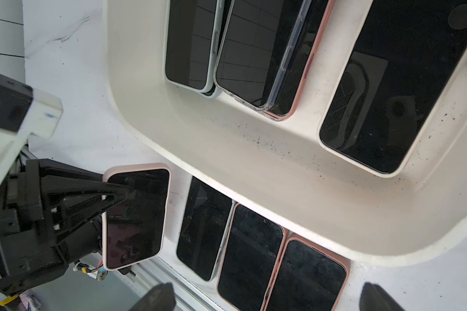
**How far should the end effector advance along its axis to be level with the top pink-cased phone near (270, 114) (cm)?**
Something like 17.8cm.

**pointing line of jaws within 4cm of the top pink-cased phone near (270, 114)**
yes

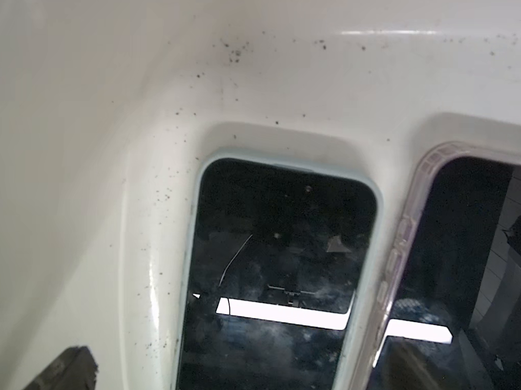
**How far should the end effector advance along its axis to be level with the phone near (285, 216) (cm)?**
Something like 5.5cm.

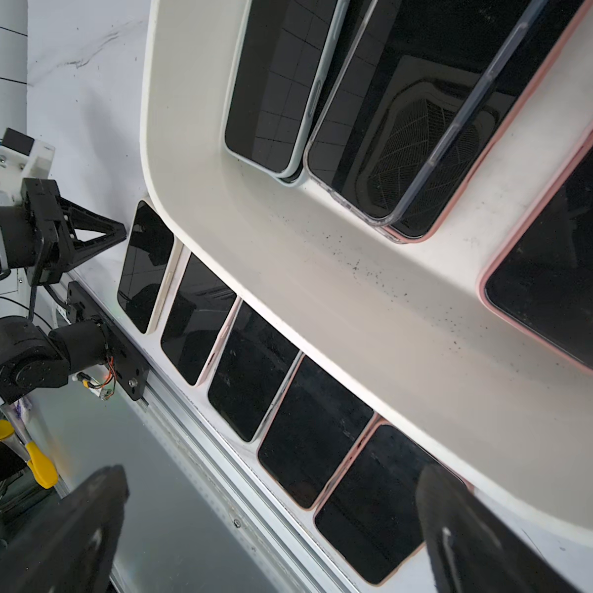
**How far should the end effector advance along its axis to be level with the phone near (292, 29) (cm)?**
Something like 21.1cm.

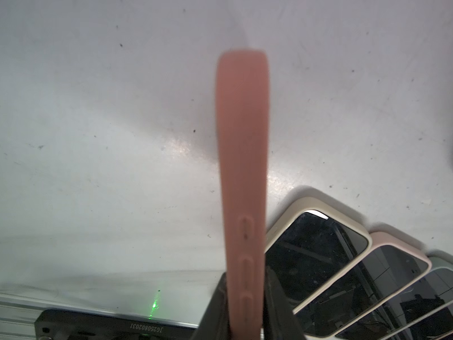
**How far should the end effector advance along its axis to be level with the phone near (448, 282) (cm)?**
Something like 6.0cm.

